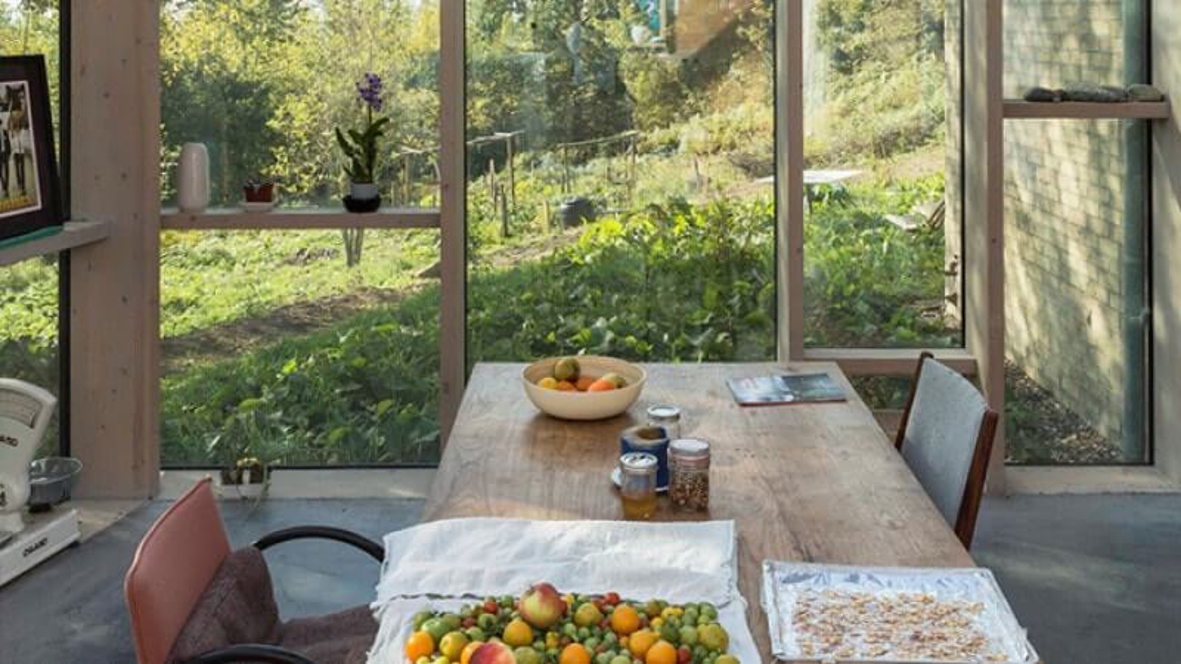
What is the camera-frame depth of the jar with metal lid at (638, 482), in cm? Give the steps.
Opposite edges: (638, 452), (638, 520)
True span across the view ≈ 11.6 cm
Apparent span = 520 - 452 = 68 px
Focal length ≈ 1320 px
Depth = focal length × true span / apparent span = 1320 × 11.6 / 68 = 225.2 cm
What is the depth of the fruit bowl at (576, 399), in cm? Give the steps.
Opposite edges: (522, 382), (645, 382)
True span across the view ≈ 27.4 cm
Apparent span = 645 - 522 = 123 px
Depth = focal length × true span / apparent span = 1320 × 27.4 / 123 = 294.0 cm
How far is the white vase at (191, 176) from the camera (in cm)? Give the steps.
Opposite edges: (193, 142), (194, 211)
True span across the view ≈ 24.6 cm
Apparent span = √((194 - 193)² + (211 - 142)²) = 69 px
Depth = focal length × true span / apparent span = 1320 × 24.6 / 69 = 470.6 cm
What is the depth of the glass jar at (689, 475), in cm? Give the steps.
Opposite edges: (689, 437), (689, 511)
True span across the view ≈ 13.1 cm
Apparent span = 511 - 437 = 74 px
Depth = focal length × true span / apparent span = 1320 × 13.1 / 74 = 233.7 cm
